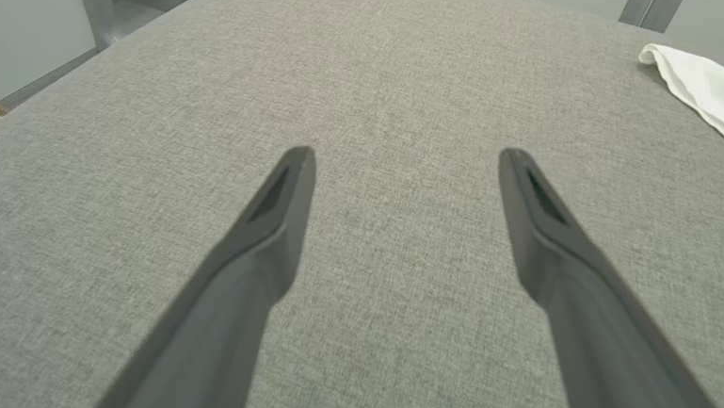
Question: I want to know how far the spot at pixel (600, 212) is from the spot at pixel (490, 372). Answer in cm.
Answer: 10.1cm.

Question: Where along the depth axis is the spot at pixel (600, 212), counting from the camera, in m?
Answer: 0.222m.

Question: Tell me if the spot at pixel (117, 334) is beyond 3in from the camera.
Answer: Yes.

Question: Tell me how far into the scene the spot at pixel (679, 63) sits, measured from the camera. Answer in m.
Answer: 0.293m.

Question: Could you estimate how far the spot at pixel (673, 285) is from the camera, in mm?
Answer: 200mm.

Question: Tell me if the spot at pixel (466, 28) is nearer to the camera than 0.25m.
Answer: No.

